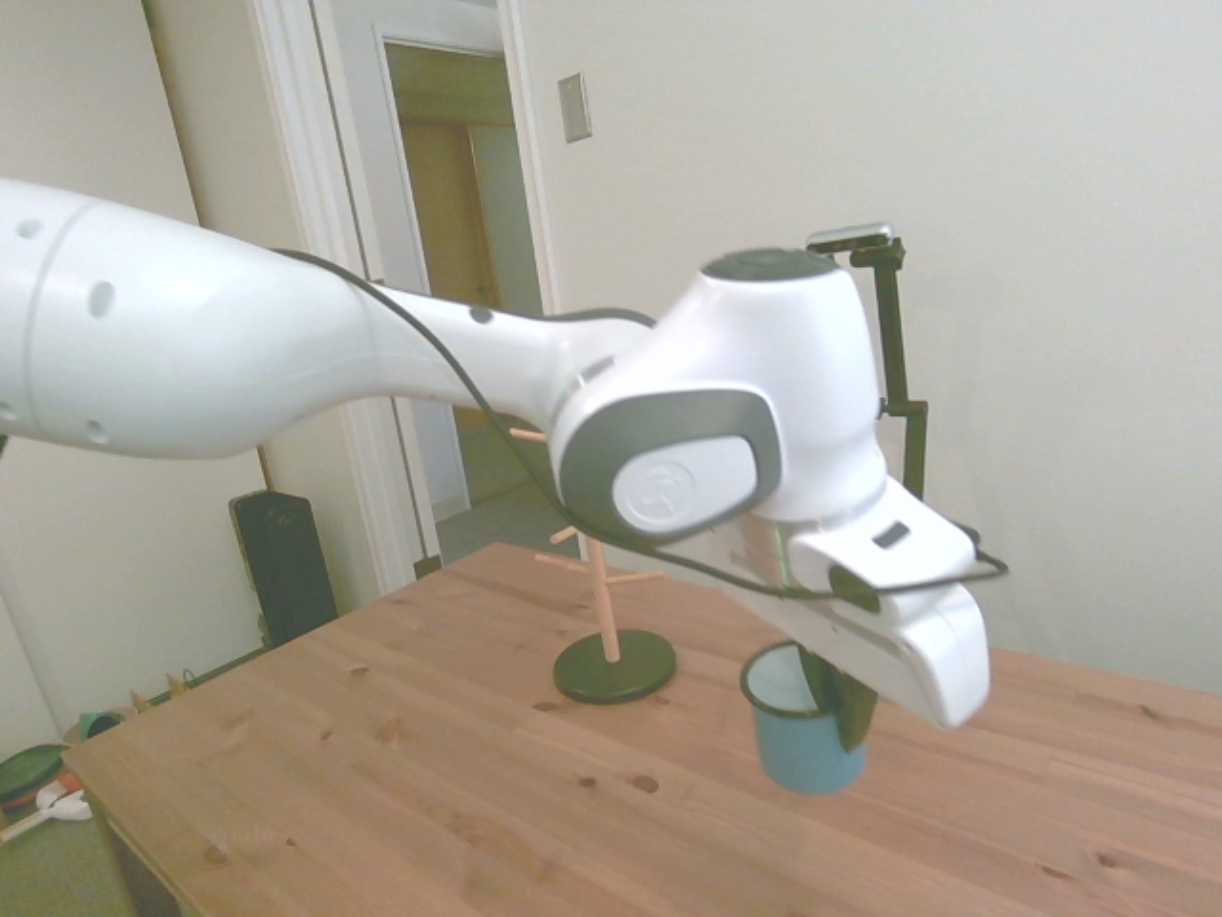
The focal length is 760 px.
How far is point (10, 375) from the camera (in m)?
0.29
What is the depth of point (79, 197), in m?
0.32
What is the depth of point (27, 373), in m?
0.30
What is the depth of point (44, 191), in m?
0.31
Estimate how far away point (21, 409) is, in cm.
30.6
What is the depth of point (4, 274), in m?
0.29
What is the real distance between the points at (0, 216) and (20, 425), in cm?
8.3
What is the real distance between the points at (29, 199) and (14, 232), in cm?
2.0
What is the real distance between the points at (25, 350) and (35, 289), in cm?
2.4
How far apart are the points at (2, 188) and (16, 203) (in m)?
0.01
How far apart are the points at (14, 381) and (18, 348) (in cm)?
1.4
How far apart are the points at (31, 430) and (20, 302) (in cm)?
6.1
